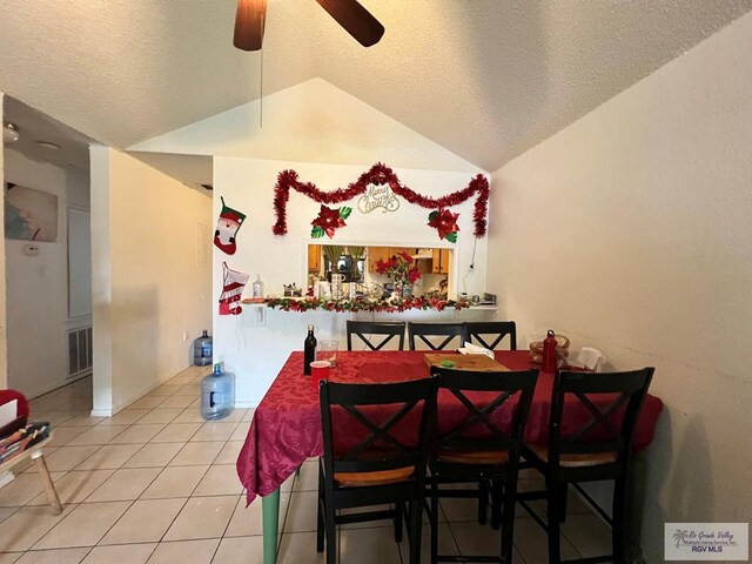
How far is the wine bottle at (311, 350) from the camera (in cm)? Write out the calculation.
Edges: (311, 325), (308, 375)
Physical size: about 29.6 cm
Size in pixels = sqrt((311 - 308)^2 + (375 - 325)^2) = 50 px
Focal length: about 320 px
Distance from the camera = focal length * physical size / size in pixels = 320 * 29.6 / 50 = 189.4 cm
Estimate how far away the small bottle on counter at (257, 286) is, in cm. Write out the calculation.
Edges: (257, 275), (257, 298)
Physical size: about 23.0 cm
Size in pixels = 298 - 275 = 23 px
Distance from the camera = focal length * physical size / size in pixels = 320 * 23.0 / 23 = 320.0 cm
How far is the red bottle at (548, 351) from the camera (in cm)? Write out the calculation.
Edges: (549, 330), (549, 373)
Physical size: about 26.6 cm
Size in pixels = 373 - 330 = 43 px
Distance from the camera = focal length * physical size / size in pixels = 320 * 26.6 / 43 = 198.0 cm
